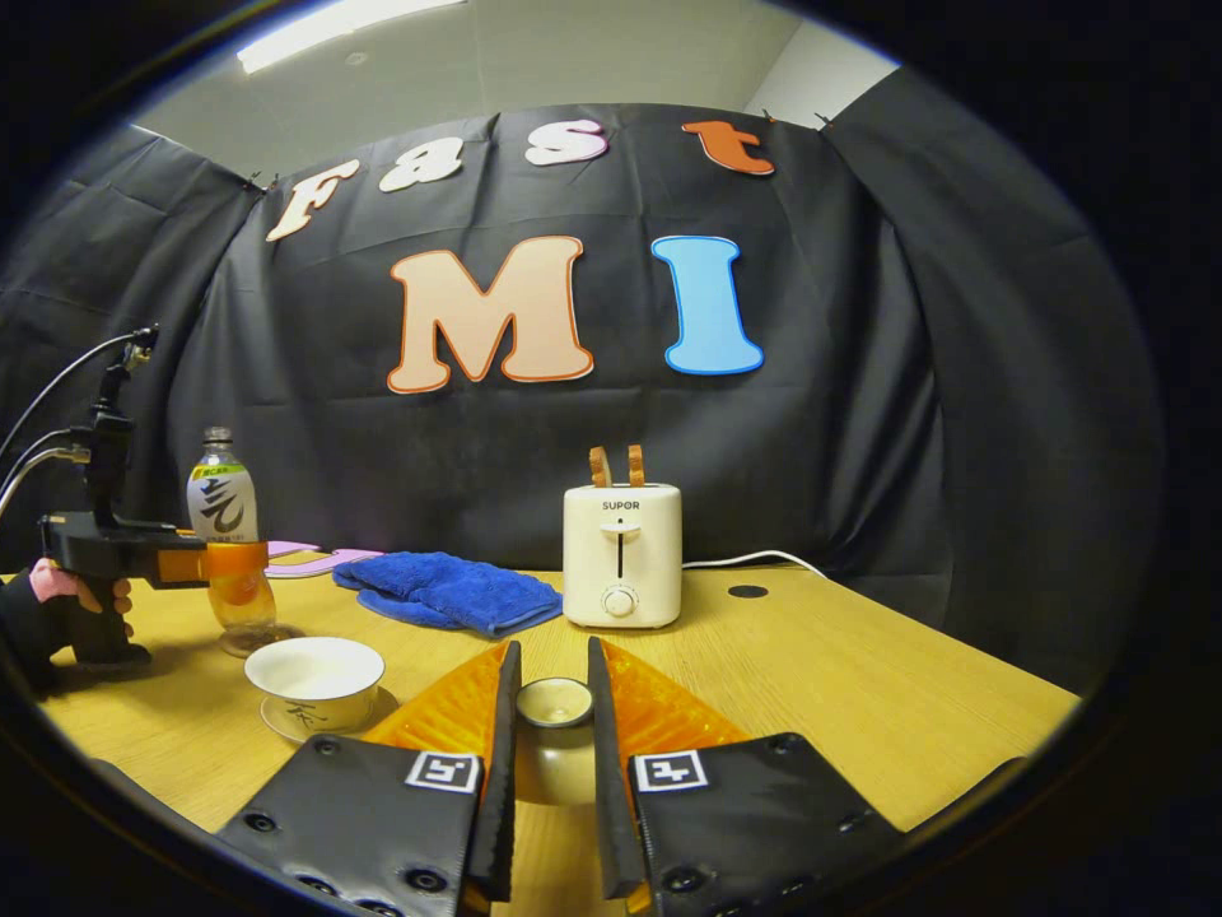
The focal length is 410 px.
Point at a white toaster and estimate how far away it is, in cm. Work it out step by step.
Pixel: (624, 520)
Opposite edges: (563, 555), (681, 555)
Size in pixels = 681 − 563 = 118 px
True size ≈ 12.8 cm
Distance from the camera = focal length × true size / size in pixels = 410 × 12.8 / 118 = 44.5 cm
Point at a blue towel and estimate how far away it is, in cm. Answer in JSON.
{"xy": [437, 590], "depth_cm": 47.8}
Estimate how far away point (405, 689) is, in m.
0.269
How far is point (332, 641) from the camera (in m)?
0.234
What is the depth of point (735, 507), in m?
0.622
